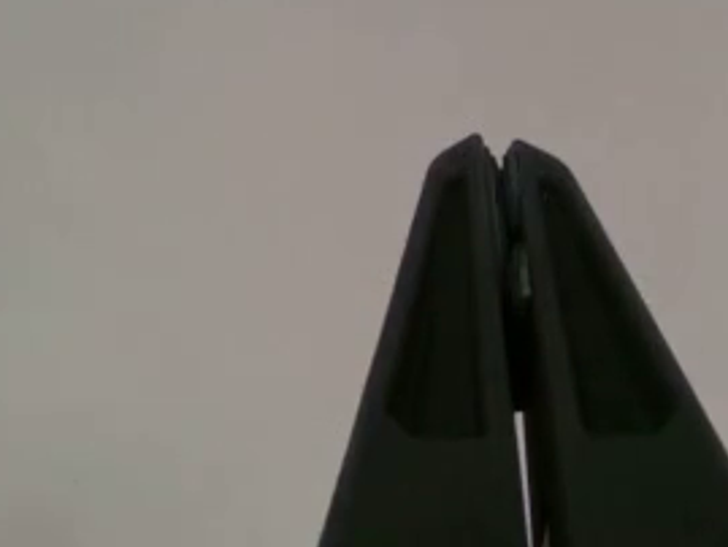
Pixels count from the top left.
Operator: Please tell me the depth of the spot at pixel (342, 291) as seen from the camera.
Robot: About 0.38 meters.
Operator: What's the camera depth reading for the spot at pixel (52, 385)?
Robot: Depth: 0.36 meters.
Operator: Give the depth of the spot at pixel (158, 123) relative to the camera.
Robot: Approximately 0.45 meters.
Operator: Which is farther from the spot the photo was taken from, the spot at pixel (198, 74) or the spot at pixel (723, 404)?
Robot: The farther one is the spot at pixel (198, 74).
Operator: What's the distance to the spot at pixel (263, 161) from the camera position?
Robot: 0.43 meters or so.
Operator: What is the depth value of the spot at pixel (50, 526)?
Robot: Estimated at 0.32 meters.
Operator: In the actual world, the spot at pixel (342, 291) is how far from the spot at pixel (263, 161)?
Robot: Looks like 0.09 meters.
